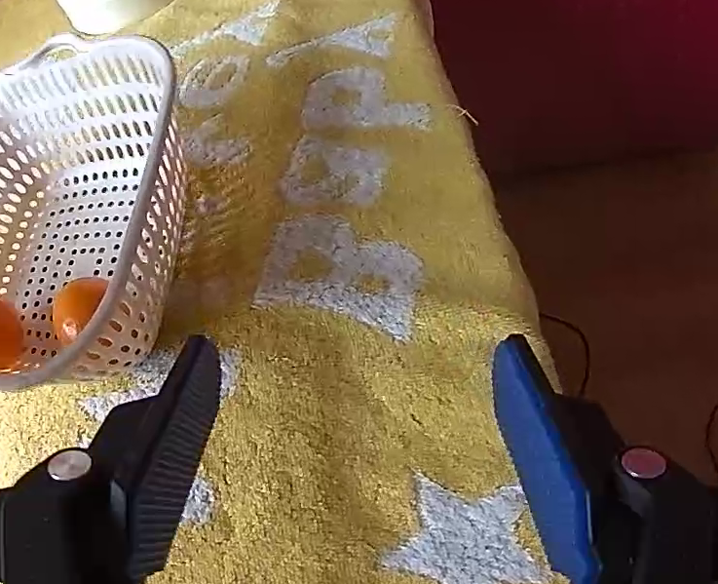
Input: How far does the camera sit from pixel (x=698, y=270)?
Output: Estimated at 910mm.
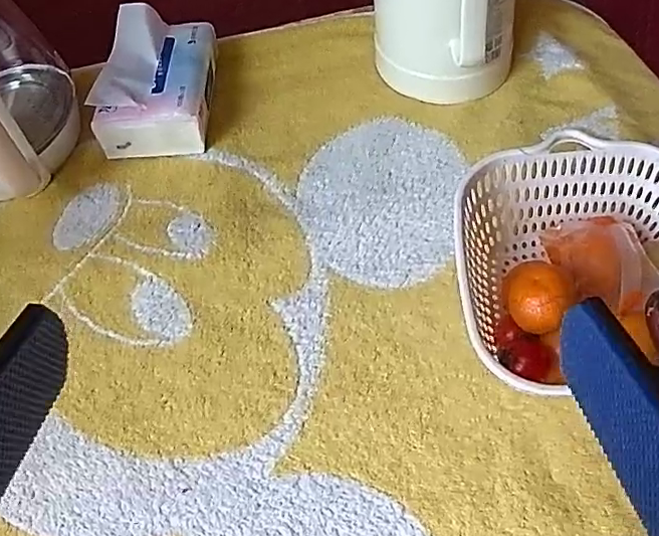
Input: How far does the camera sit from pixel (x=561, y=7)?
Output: Estimated at 567mm.
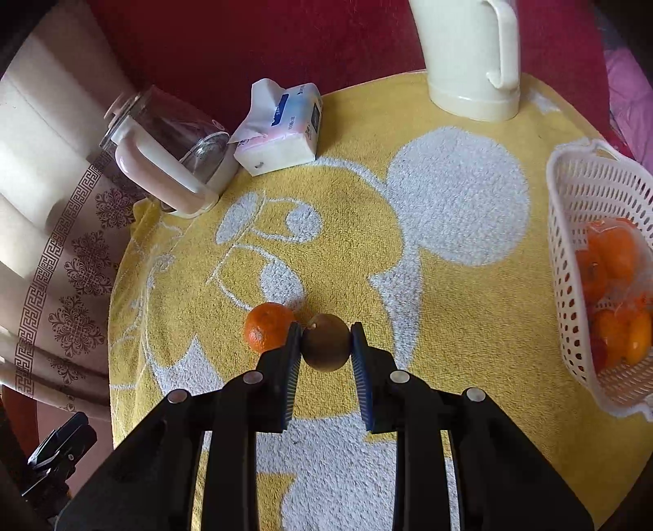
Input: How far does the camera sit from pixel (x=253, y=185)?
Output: Estimated at 293mm.
